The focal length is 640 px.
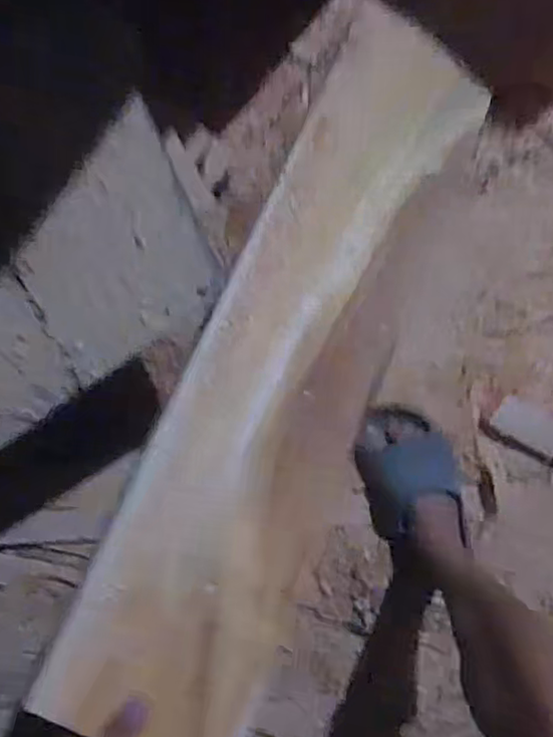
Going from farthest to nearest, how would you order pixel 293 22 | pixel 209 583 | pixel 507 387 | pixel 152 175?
1. pixel 507 387
2. pixel 293 22
3. pixel 209 583
4. pixel 152 175

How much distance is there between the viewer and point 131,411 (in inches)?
32.30

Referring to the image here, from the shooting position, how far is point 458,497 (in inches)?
35.67

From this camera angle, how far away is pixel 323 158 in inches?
25.74

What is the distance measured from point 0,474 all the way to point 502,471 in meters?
0.675

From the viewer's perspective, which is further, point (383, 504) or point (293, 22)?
point (383, 504)

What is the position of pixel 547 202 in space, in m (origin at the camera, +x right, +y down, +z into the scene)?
(0.330, -0.207, 0.837)

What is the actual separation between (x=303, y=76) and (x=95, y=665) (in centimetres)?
65.9

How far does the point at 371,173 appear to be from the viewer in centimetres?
66.9

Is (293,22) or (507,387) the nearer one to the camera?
(293,22)

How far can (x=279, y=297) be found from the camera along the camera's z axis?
0.622 meters

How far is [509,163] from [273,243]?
35.7cm

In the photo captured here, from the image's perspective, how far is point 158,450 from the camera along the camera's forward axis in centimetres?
55.8

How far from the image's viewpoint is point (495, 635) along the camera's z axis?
620mm

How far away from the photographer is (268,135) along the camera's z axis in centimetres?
77.3

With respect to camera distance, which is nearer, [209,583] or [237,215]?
[209,583]

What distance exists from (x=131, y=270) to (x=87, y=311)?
1.99 inches

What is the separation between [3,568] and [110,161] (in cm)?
63.8

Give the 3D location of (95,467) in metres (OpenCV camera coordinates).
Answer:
(-0.243, 0.131, 0.834)

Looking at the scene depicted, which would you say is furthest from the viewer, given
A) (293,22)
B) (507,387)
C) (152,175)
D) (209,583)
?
(507,387)

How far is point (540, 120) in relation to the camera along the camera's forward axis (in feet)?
2.615

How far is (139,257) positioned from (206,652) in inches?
13.30

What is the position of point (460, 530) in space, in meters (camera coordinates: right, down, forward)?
(0.242, 0.217, 0.910)
